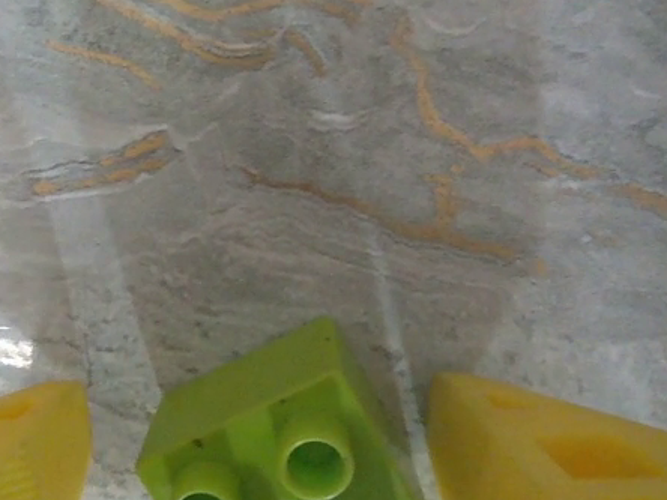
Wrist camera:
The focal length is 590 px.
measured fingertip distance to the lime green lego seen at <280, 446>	2.0 centimetres
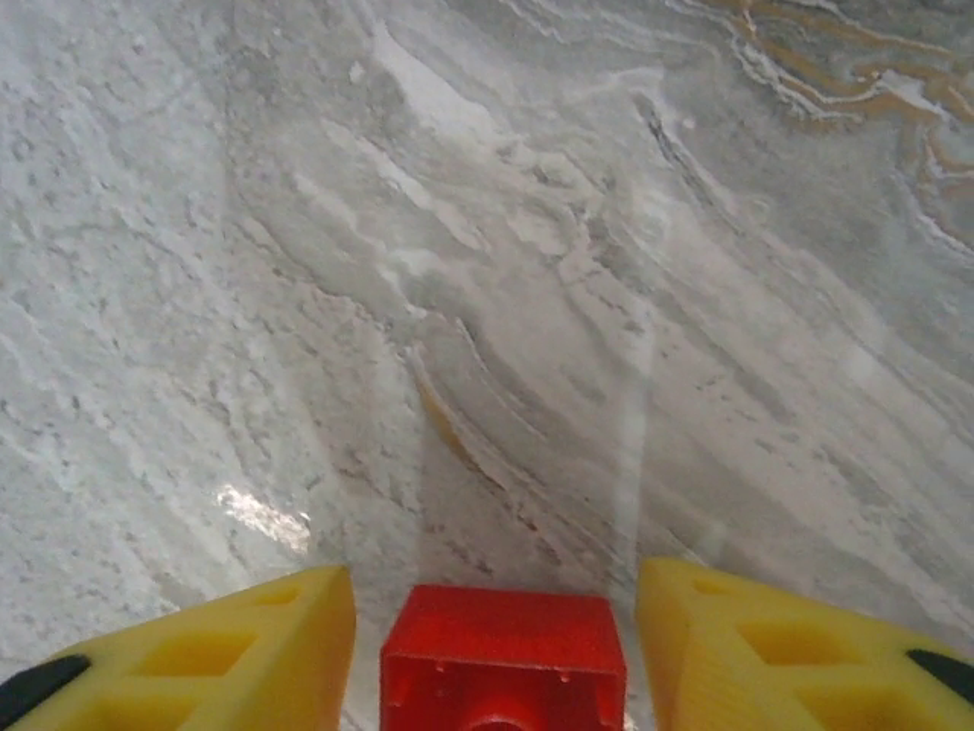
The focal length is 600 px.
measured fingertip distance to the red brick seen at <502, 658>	1.5 centimetres
